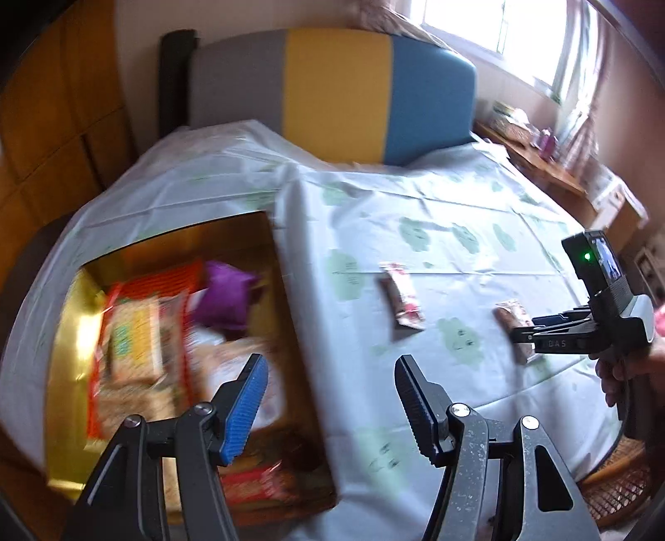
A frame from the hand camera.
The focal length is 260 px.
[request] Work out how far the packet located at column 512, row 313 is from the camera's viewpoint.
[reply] Approximately 25.6 centimetres.
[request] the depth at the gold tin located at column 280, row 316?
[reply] Approximately 24.3 centimetres.
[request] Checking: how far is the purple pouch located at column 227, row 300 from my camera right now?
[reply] Approximately 21.1 centimetres.
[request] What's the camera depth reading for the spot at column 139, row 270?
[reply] Approximately 25.2 centimetres.
